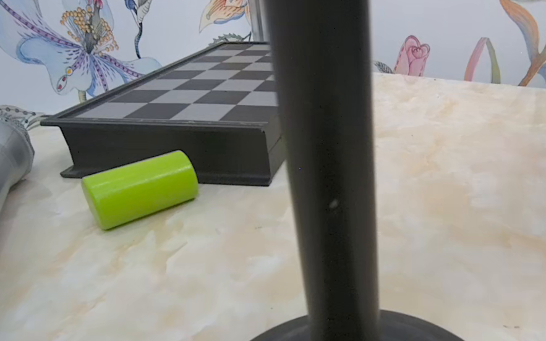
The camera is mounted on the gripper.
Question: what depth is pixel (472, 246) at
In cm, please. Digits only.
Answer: 20.4

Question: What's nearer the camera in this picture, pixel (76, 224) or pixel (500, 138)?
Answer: pixel (76, 224)

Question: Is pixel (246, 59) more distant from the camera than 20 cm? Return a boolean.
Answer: true

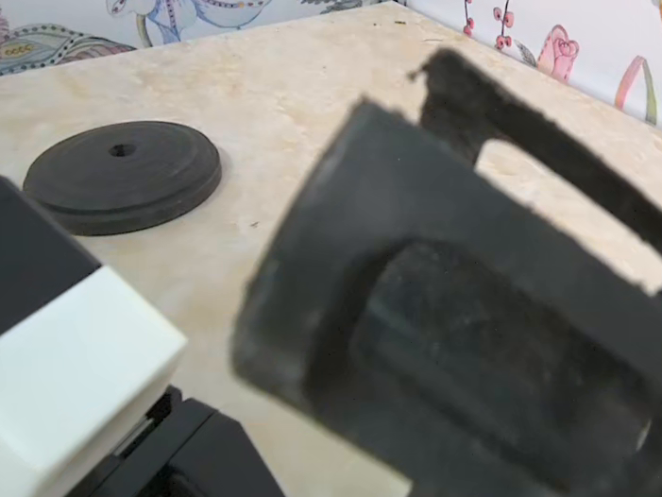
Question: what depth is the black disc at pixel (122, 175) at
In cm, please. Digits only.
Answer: 45.8

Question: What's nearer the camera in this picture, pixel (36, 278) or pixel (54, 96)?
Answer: pixel (36, 278)

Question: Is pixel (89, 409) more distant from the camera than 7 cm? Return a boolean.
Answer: true

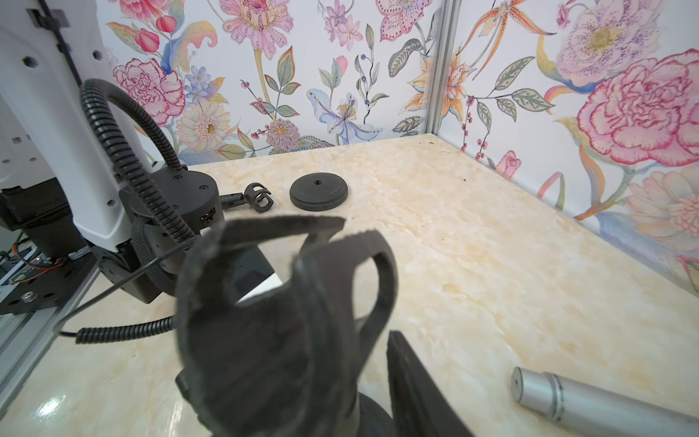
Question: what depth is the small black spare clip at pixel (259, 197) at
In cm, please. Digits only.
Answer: 45.3

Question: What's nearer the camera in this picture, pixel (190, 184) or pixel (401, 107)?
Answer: pixel (190, 184)

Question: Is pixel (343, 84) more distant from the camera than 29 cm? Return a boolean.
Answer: true

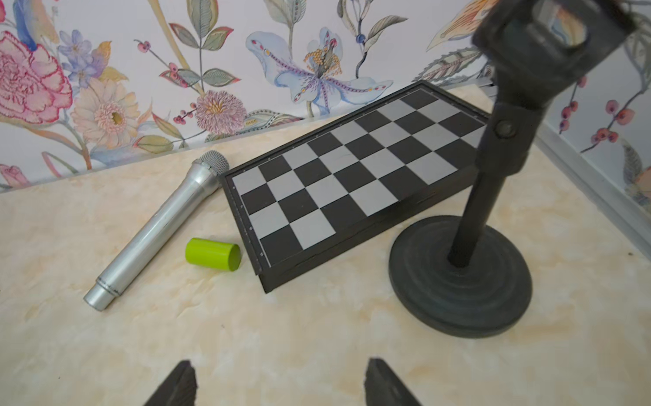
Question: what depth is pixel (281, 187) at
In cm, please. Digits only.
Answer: 35.8

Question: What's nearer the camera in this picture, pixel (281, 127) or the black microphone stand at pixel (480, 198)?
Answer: black microphone stand at pixel (480, 198)

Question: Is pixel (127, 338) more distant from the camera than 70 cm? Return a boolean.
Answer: false

